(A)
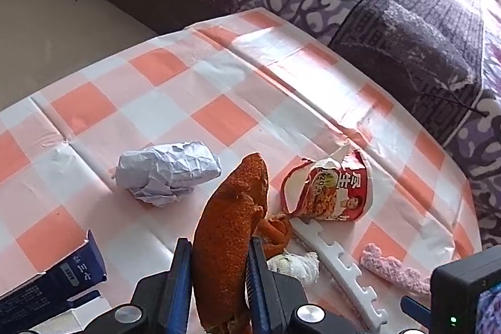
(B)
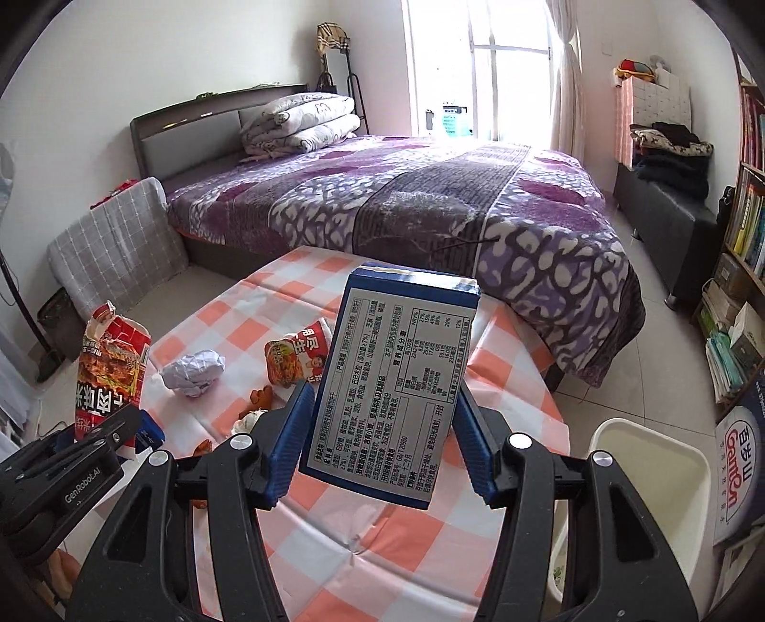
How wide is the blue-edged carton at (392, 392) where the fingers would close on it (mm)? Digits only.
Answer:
52
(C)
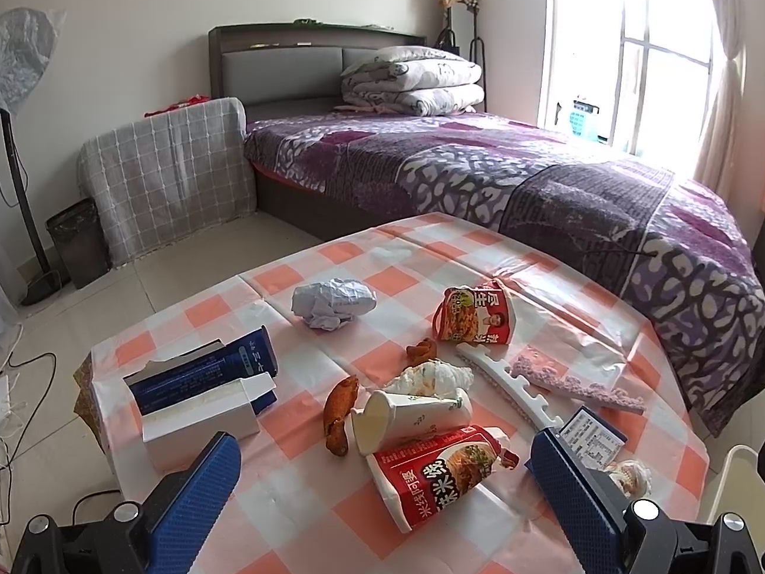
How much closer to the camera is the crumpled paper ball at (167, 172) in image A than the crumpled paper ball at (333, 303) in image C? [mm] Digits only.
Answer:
114
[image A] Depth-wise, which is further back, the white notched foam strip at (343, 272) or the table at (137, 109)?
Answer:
table
